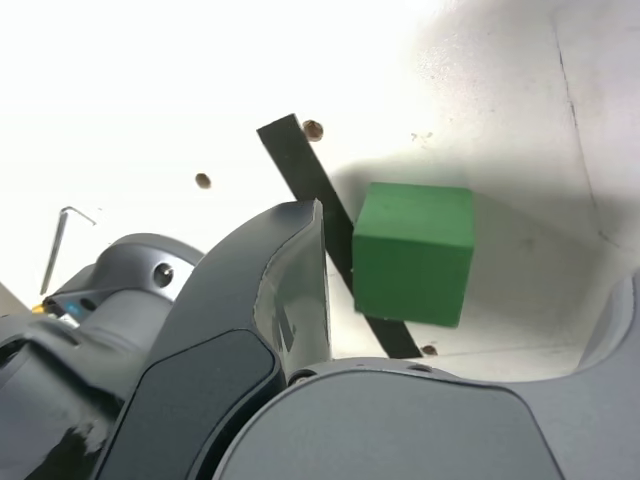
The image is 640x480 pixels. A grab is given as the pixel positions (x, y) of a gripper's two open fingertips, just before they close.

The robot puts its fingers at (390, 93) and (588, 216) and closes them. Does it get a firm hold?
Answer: No

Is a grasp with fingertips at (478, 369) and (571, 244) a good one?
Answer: No

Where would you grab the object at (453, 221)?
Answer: [[341, 229], [493, 246]]

